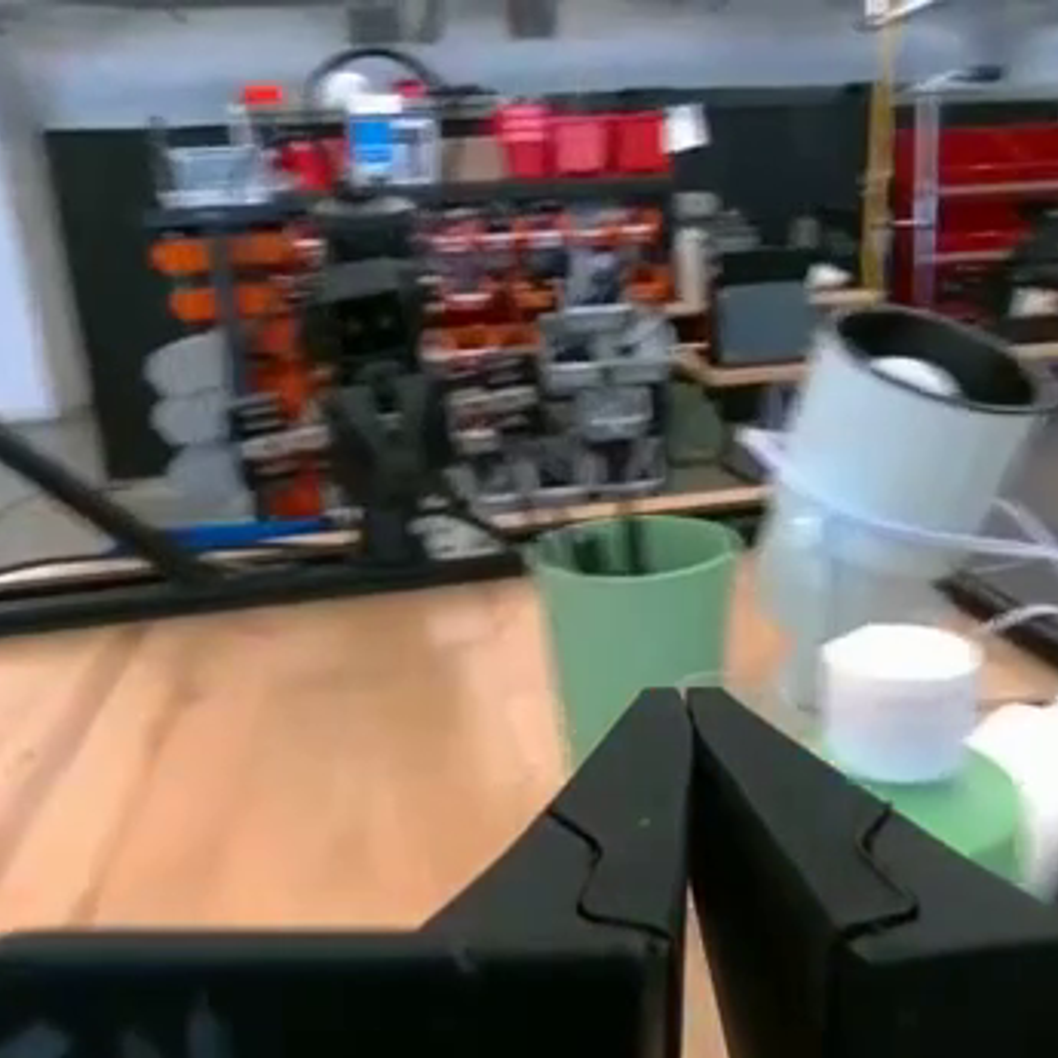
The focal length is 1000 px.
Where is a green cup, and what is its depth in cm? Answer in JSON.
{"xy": [633, 624], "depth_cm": 38.7}
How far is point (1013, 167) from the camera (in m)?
4.424
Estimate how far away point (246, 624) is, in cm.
70.6
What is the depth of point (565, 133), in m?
2.146
